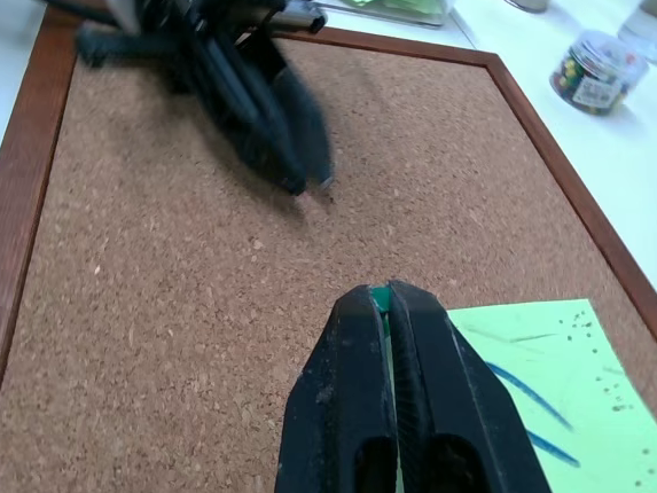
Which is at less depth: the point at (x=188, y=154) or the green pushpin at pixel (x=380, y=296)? The green pushpin at pixel (x=380, y=296)
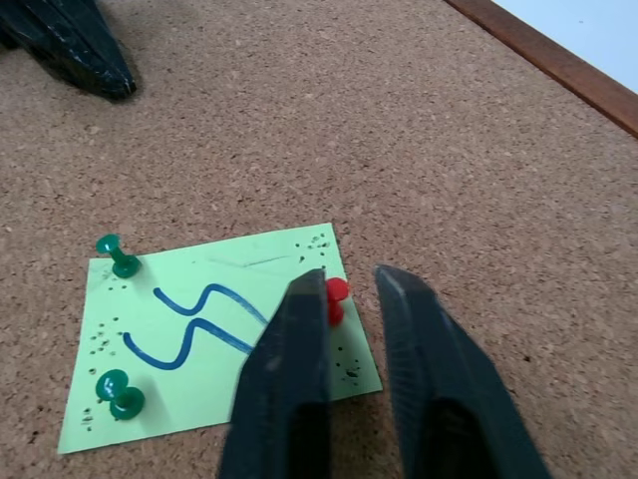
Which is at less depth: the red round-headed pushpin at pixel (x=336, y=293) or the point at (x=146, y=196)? The red round-headed pushpin at pixel (x=336, y=293)
